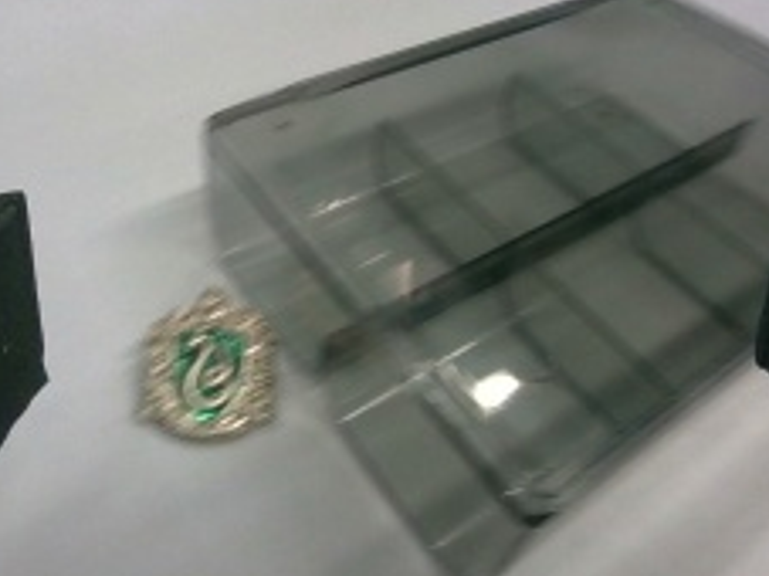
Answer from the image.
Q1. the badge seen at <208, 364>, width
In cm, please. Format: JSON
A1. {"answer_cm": 3.3}

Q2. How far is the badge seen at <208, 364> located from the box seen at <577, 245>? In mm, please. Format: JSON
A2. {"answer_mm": 121}

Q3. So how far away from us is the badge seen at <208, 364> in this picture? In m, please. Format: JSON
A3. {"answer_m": 0.183}

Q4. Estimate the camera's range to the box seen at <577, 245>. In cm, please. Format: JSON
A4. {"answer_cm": 23.0}

